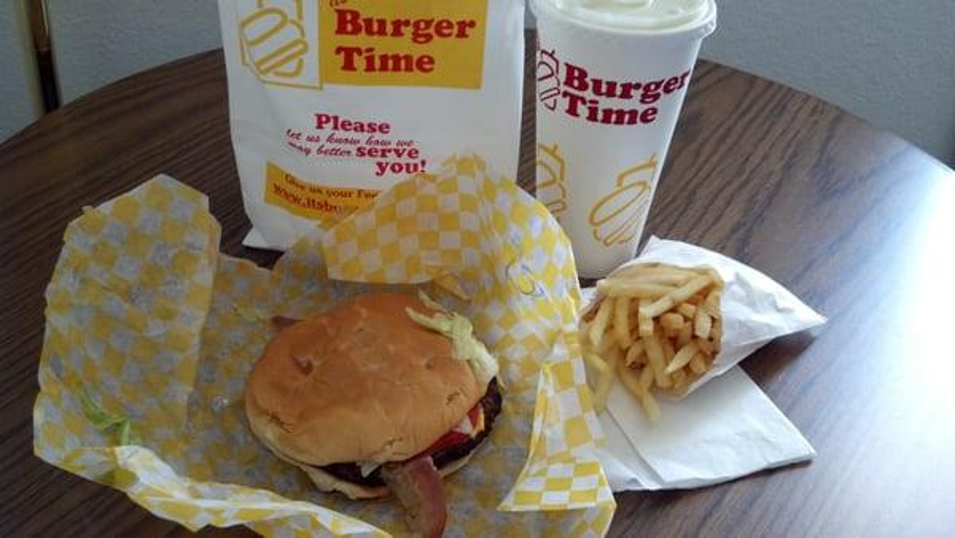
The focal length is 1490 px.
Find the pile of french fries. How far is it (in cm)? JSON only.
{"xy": [653, 331], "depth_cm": 74.3}
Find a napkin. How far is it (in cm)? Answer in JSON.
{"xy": [717, 397], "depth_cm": 74.8}
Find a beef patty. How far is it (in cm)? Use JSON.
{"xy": [438, 456], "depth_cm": 70.9}
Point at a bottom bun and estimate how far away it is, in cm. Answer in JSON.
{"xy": [365, 489], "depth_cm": 70.1}
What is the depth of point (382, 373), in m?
0.716
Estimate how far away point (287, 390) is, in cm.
71.7
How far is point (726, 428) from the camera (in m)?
0.728
